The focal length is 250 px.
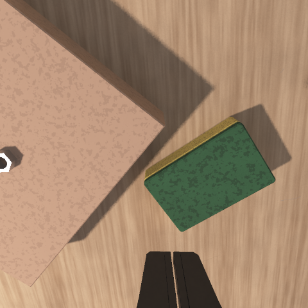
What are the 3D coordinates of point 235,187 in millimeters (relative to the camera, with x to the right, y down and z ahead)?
(62, 26, 193)

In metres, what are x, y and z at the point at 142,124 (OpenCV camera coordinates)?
(-0.007, -0.018, 0.154)

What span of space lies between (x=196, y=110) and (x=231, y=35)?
0.191ft

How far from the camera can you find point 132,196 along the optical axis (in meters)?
0.226

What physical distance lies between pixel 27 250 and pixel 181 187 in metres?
0.127

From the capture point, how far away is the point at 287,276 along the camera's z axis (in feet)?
0.833

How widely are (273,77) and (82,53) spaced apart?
14.0 centimetres

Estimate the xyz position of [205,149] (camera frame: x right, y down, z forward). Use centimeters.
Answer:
(3.7, -0.3, 18.3)

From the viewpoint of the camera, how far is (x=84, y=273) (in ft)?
0.841

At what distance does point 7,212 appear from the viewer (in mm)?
176

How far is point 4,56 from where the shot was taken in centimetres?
14.1

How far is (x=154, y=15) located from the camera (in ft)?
0.581

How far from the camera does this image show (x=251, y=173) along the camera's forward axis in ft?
0.619

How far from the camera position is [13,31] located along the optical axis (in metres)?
0.137

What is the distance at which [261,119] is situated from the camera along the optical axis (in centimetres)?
20.2
